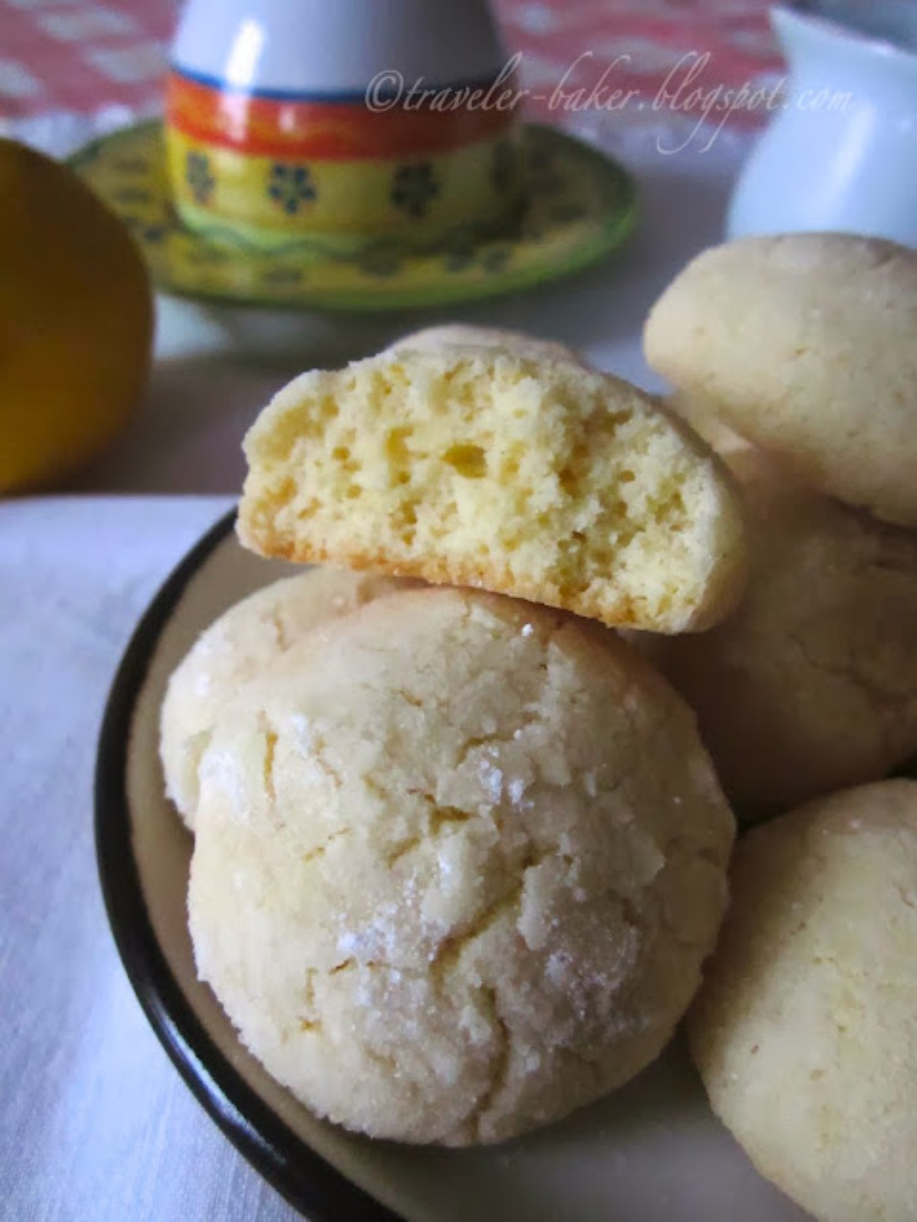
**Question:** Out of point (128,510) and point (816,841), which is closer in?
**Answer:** The nearer one is point (816,841).

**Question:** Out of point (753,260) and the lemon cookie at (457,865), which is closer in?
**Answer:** The nearer one is the lemon cookie at (457,865).

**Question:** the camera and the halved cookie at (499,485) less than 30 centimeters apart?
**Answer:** Yes.

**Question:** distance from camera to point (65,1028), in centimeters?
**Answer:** Estimated at 18.7 centimeters.

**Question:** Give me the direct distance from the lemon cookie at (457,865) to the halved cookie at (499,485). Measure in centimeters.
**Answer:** Estimated: 3.9 centimeters.

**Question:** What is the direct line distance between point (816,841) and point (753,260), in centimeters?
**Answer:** About 6.6 centimeters apart.

